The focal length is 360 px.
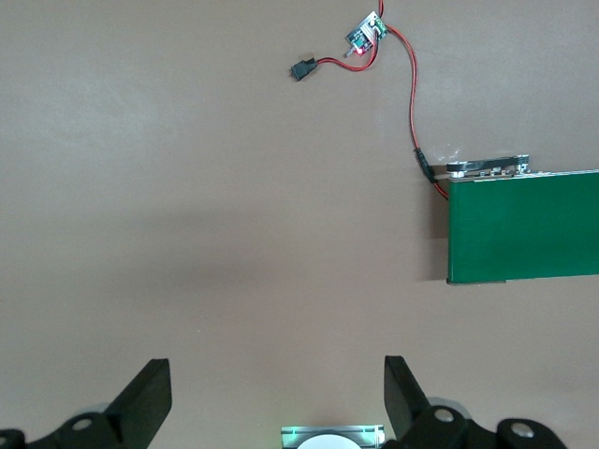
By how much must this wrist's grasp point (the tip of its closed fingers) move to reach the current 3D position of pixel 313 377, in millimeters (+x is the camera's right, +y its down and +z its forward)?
(30, 209, 493)

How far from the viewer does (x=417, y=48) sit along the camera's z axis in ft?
1.699

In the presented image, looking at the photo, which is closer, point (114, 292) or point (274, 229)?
point (274, 229)

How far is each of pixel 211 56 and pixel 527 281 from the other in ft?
2.016

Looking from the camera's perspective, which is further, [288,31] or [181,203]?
[181,203]

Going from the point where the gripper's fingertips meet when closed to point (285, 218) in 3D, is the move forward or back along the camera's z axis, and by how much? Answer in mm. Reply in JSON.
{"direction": "forward", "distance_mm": 425}

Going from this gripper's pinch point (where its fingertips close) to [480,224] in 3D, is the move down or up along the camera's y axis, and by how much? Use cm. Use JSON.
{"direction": "up", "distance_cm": 6.9}

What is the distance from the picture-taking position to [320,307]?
0.624 meters

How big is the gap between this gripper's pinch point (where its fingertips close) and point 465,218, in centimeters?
42.6

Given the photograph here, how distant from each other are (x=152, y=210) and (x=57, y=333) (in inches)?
12.17

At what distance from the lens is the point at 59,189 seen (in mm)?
594

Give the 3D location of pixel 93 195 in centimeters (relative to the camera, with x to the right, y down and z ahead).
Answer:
(-34.5, -5.5, 59.3)

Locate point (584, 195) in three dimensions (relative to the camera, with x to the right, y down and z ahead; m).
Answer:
(0.385, -0.046, 0.491)

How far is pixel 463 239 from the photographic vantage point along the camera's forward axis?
516 mm

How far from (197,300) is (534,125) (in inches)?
23.90

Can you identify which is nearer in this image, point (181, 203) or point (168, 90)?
point (168, 90)

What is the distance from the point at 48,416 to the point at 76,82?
633 mm

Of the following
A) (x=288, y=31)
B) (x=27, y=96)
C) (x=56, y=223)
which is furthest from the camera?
(x=56, y=223)

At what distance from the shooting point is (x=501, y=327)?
0.617 m

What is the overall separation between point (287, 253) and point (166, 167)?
23.9 cm

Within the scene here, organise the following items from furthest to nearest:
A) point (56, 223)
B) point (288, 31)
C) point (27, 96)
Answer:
1. point (56, 223)
2. point (27, 96)
3. point (288, 31)

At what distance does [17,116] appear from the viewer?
0.567m

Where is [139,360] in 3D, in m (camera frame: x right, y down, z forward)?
(-0.300, 0.244, 0.666)

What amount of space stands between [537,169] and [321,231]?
1.133ft

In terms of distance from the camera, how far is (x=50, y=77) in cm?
55.1

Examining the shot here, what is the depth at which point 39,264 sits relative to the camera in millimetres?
628

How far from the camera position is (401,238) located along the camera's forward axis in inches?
23.16
